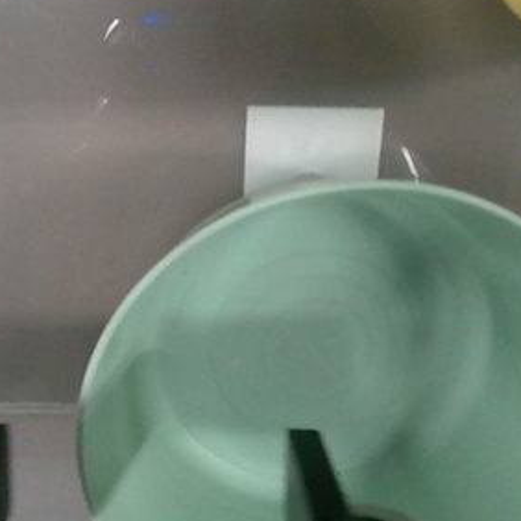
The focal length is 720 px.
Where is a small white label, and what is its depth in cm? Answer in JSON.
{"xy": [290, 143], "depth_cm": 18.5}
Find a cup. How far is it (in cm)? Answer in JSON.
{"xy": [398, 318], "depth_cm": 20.0}
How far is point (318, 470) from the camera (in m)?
0.137
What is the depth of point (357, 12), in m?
0.176
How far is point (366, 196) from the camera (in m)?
0.182
